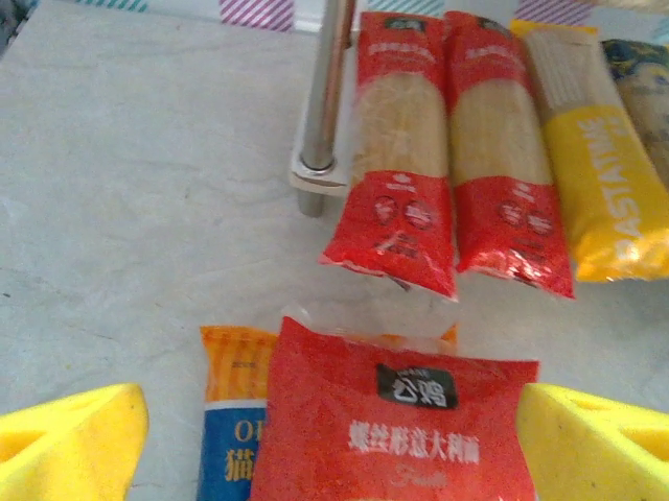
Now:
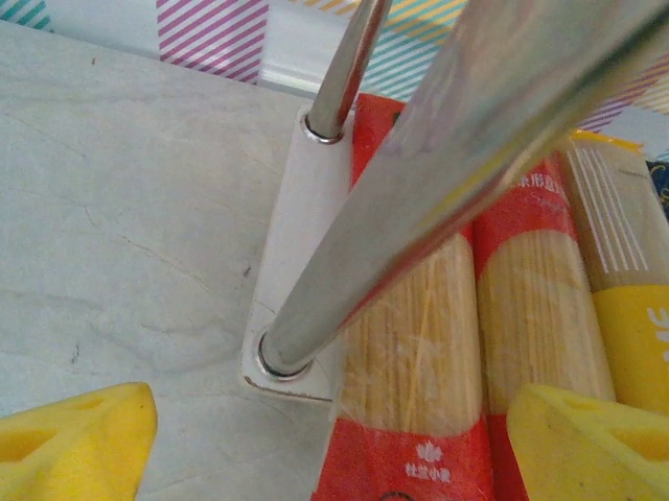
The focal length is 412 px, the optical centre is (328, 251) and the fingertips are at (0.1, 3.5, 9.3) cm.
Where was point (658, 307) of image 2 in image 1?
[586, 119]
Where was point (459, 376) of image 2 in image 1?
[425, 148]
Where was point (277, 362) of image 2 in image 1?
[313, 163]
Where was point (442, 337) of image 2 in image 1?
[414, 130]
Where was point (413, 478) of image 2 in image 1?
[391, 189]
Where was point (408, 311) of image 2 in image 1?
[390, 119]
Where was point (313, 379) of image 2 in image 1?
[336, 173]
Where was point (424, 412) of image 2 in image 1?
[400, 160]
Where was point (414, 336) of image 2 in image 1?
[395, 130]
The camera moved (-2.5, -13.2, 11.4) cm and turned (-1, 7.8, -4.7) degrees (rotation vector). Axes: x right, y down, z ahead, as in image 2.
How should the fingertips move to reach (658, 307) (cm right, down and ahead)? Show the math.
Same point in image 1: (586, 119)
Lens distortion: small
Corrected for the turn = (586, 119) rotated by (1, -7.8, 4.7) degrees = (524, 139)
Parallax in y = 139 - 307 = -168 px
Pixels from centre = 139 - 251 = -112 px
Depth = (focal length * move down - pixels from centre * move ahead) / parallax = (412 * (-13.2) - (-112) * 11.4) / (-168) = (-5438.4 - (-1276.8)) / (-168) = -4161.6 / (-168) = 24.8 cm
Right of the camera ~ 20.1 cm
Down from the camera ~ 3.4 cm
Offset = (right, down, depth) - fingertips = (20.1, 3.4, 24.8) - (0.1, 3.5, 9.3) = (20.0, -0.1, 15.5) cm
Between the fingers? no
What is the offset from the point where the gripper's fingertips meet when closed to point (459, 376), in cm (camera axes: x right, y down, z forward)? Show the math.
Same point in image 1: (425, 148)
Lens distortion: small
Corrected for the turn = (425, 148) rotated by (1, -7.8, 4.7) degrees = (376, 149)
Parallax in y = 149 - 376 = -227 px
Pixels from centre = 149 - 251 = -102 px
Depth = (focal length * move down - pixels from centre * move ahead) / parallax = (412 * (-13.2) - (-102) * 11.4) / (-227) = (-5438.4 - (-1162.8)) / (-227) = -4275.6 / (-227) = 18.8 cm
Right of the camera = (x - centre x) * depth / focal length = (459 - 328) * 18.8 / 412 = 6.0 cm
Down from the camera = (y - centre y) * depth / focal length = (376 - 251) * 18.8 / 412 = 5.7 cm
Offset = (right, down, depth) - fingertips = (6.0, 5.7, 18.8) - (0.1, 3.5, 9.3) = (5.9, 2.2, 9.5) cm
Between the fingers? no
